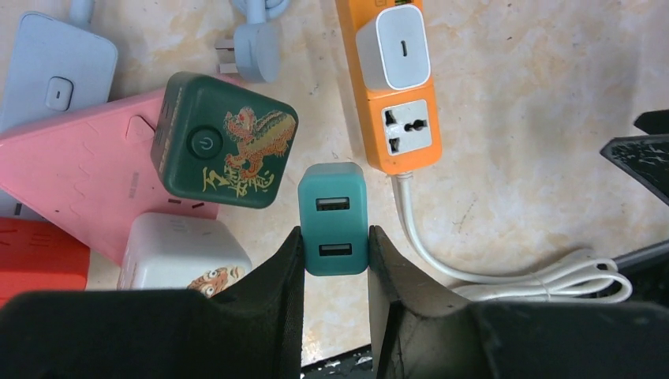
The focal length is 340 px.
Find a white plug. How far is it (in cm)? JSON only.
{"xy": [391, 39], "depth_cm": 18.2}
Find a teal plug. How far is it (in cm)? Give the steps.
Location: (330, 189)
Endpoints: (301, 220), (367, 217)
Apparent size = √((367 − 301)² + (220 − 217)²) = 66 px
Real size ≈ 2.5 cm
Distance = focal length × real size / apparent size = 340 × 2.5 / 66 = 12.9 cm
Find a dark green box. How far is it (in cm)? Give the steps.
Location: (226, 129)
Endpoints: (208, 200), (237, 86)
Apparent size = √((237 − 208)² + (200 − 86)²) = 118 px
Real size ≈ 5.5 cm
Distance = focal length × real size / apparent size = 340 × 5.5 / 118 = 15.8 cm
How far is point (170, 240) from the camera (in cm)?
17.4
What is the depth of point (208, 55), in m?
0.229
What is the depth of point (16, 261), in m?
0.167
